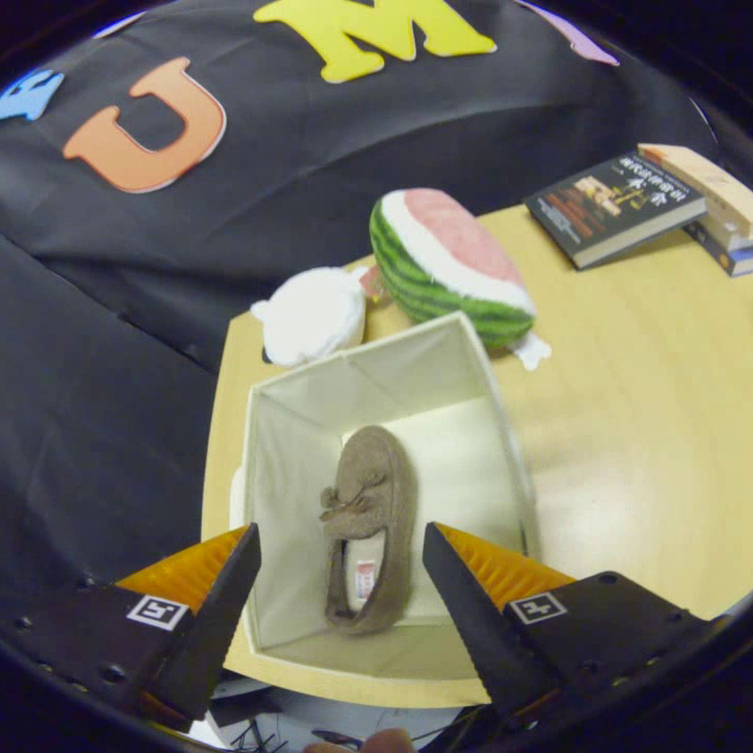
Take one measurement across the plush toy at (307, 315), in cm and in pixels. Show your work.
Actual size: about 14.6 cm
Edge pixels: (263, 331), (365, 296)
Size in pixels = sqrt((365 - 263)^2 + (331 - 296)^2) = 108 px
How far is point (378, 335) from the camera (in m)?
0.478
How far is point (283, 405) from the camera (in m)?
0.329
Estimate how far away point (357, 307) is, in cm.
42.8
